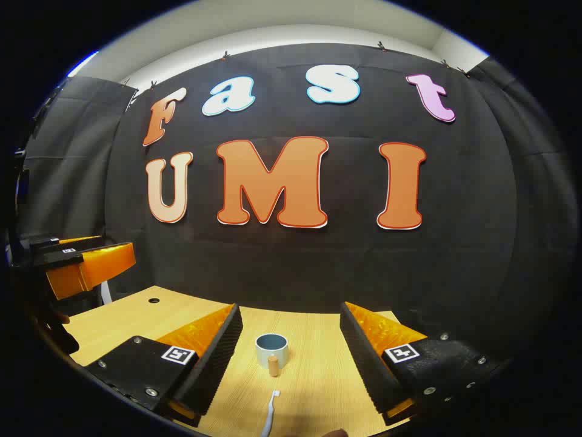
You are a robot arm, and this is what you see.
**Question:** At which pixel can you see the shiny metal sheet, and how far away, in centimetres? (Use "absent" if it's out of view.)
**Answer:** absent

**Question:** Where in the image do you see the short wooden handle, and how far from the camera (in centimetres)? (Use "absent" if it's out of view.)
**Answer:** 274,366, 27.9 cm

